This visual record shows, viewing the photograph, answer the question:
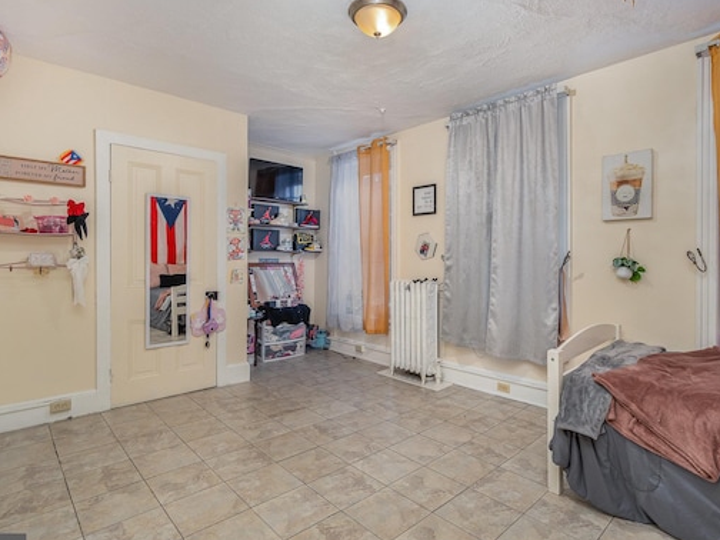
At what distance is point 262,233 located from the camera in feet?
15.8

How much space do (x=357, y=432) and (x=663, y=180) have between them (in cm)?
261

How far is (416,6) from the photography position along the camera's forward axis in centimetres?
211

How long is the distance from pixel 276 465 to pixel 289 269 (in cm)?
302

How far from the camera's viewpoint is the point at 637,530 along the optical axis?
1.70m

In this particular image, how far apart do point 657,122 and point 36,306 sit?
4354mm

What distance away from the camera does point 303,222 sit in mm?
5109

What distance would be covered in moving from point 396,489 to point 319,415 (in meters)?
1.11

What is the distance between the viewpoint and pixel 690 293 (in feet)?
7.76

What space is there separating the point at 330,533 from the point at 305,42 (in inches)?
105

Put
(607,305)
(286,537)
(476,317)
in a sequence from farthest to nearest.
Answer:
1. (476,317)
2. (607,305)
3. (286,537)

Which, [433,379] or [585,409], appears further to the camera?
[433,379]

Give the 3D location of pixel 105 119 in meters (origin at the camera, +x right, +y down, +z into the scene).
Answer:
(-1.92, -1.14, 3.17)

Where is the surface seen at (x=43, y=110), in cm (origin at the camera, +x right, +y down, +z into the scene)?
(-219, -111, 295)

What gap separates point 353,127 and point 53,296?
9.56 ft

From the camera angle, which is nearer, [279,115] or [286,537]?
[286,537]

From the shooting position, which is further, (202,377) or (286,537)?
(202,377)

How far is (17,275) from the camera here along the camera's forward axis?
2876 mm

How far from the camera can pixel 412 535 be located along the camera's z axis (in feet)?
5.71

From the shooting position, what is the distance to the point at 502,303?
324cm

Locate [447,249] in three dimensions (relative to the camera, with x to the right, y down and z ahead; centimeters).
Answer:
(82, -19, 367)

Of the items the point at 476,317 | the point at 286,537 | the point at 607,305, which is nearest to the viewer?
the point at 286,537

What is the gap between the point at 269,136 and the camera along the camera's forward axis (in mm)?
4526
